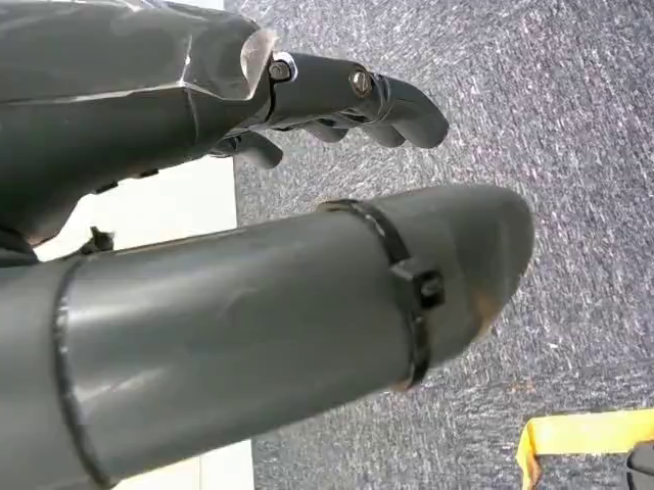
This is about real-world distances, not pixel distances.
If I drew a straight line from the spot at (x=542, y=99) to the spot at (x=620, y=292), how long would it be? 10.9in
How far off is the spot at (x=523, y=463) from whoever took this picture? 21.8in
Of the spot at (x=620, y=292) and the spot at (x=485, y=455), which one is farther from the camera? The spot at (x=485, y=455)
Tell me how far into the scene the spot at (x=579, y=235) sits, measured from the camera. 21.0in
Let me know the depth of the spot at (x=546, y=428). 21.3in
Under 9.3in from the camera, the spot at (x=542, y=99)? True or false? False
the depth at the spot at (x=283, y=469)? 37.6in
In the actual world, the spot at (x=283, y=469) is how far from the spot at (x=485, y=455)? 20.3in
